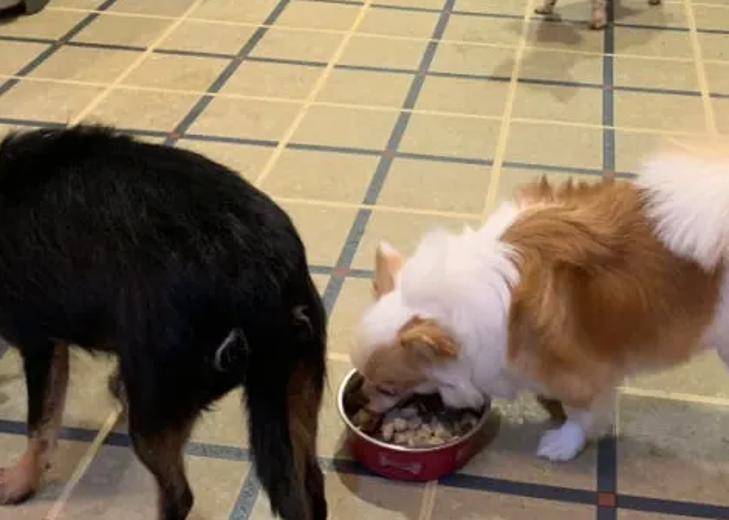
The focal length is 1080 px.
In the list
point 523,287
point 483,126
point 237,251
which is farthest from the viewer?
point 483,126

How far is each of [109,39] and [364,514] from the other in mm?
1934

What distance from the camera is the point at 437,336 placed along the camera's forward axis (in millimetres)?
1449

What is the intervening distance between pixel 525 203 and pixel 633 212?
0.16m

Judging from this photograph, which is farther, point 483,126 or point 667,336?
point 483,126

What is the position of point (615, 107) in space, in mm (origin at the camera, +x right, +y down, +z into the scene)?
(620, -377, 2669)

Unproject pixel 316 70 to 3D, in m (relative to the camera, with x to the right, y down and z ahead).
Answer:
(-0.13, -0.50, 2.83)

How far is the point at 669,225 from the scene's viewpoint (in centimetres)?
145

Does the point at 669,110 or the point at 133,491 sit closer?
the point at 133,491

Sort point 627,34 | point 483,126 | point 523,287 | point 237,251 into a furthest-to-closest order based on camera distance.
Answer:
point 627,34
point 483,126
point 523,287
point 237,251

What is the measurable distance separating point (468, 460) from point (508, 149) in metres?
1.04

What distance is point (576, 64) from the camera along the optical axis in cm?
292

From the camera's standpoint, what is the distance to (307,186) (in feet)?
7.43

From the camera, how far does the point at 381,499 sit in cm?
154

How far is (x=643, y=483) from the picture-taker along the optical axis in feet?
5.14

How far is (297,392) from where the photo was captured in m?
1.27

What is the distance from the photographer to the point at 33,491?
5.01 ft

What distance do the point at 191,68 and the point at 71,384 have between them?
129 centimetres

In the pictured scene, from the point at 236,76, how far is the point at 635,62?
1081mm

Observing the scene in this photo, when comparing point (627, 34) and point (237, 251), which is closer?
point (237, 251)

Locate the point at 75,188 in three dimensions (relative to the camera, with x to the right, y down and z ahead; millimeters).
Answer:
(-340, -85, 1262)

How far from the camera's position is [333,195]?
7.33ft

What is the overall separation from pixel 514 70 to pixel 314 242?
1.05 m
